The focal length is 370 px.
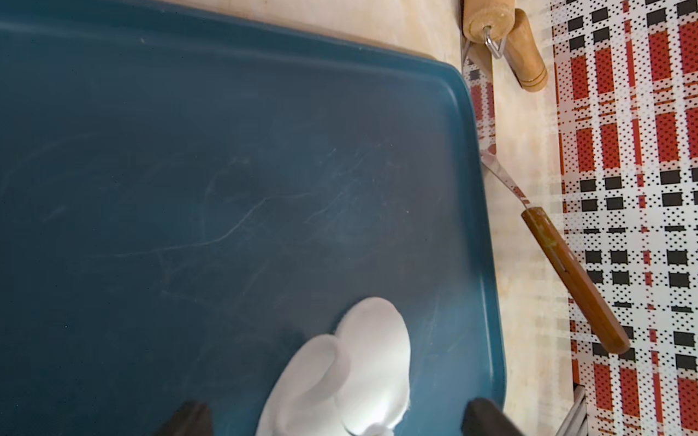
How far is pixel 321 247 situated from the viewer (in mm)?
169

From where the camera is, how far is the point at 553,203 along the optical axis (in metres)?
0.542

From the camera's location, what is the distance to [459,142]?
0.953ft

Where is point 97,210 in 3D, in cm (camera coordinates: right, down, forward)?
(-7.2, -0.2, 10.2)

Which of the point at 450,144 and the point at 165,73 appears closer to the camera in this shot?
the point at 165,73

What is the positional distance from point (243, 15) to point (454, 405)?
257 millimetres

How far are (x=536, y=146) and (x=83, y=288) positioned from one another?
0.512 metres

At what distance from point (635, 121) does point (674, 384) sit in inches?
14.61

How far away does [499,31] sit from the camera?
0.312 metres

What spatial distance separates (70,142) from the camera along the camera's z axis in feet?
0.321

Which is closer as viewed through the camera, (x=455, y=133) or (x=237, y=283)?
(x=237, y=283)

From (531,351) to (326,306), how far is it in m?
0.348

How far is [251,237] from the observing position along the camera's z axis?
0.141 m

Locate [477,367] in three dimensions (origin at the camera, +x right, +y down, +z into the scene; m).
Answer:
(0.099, 0.109, 0.293)

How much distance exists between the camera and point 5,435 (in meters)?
0.085

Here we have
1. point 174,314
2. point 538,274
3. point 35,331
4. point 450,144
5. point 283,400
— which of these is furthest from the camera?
point 538,274

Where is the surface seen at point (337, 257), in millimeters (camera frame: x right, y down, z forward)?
(-6, 18, 176)

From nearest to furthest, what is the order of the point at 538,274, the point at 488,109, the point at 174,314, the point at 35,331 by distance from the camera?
the point at 35,331 → the point at 174,314 → the point at 488,109 → the point at 538,274

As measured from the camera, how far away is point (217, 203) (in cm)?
13.0

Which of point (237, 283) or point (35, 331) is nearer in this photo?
point (35, 331)

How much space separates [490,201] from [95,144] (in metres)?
0.322

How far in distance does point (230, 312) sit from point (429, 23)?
9.53 inches

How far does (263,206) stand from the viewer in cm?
14.6
